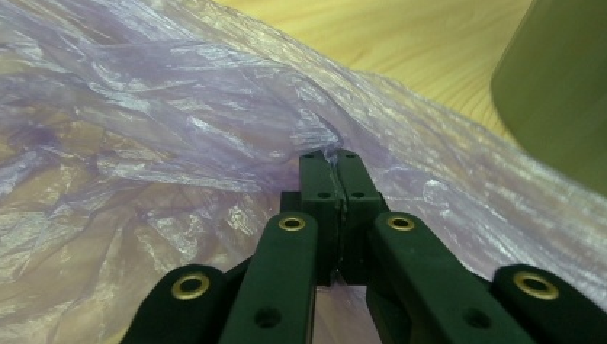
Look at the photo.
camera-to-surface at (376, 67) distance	210 mm
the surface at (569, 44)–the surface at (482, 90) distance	61 mm
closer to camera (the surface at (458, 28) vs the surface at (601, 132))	the surface at (601, 132)
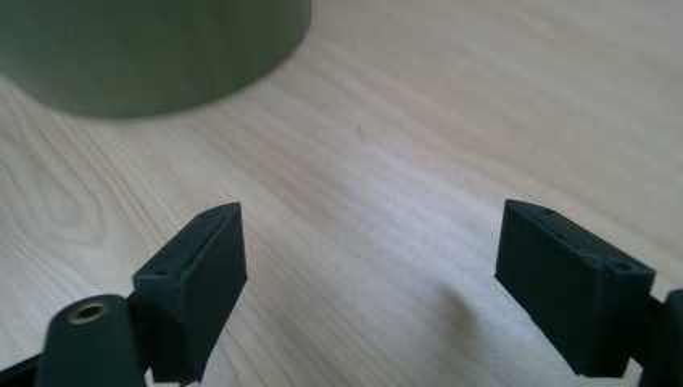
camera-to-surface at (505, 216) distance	89 mm
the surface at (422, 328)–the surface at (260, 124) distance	104 mm
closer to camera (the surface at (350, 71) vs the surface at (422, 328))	the surface at (422, 328)
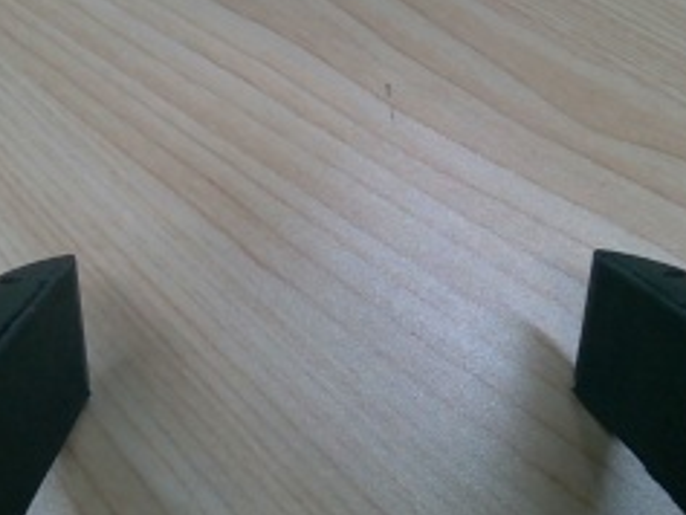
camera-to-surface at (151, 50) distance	131 mm
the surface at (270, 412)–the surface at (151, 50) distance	82 mm
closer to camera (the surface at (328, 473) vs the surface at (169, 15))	the surface at (328, 473)
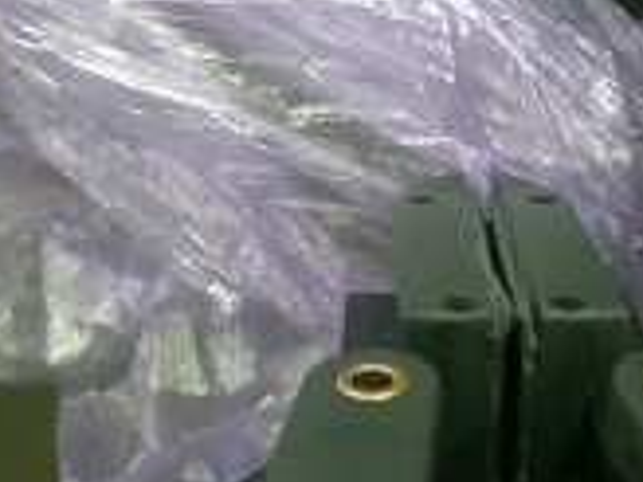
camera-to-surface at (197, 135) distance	117 mm
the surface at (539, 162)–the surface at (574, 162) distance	5 mm
